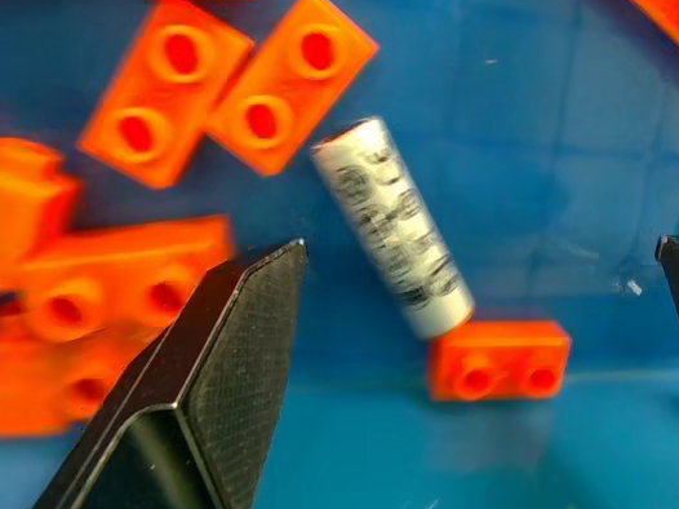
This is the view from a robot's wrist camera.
In the real world, the longest dimension of the orange brick @ x=316, y=49 is about 3 cm.
The object referred to as the battery @ x=363, y=168 is roughly 5 cm long.
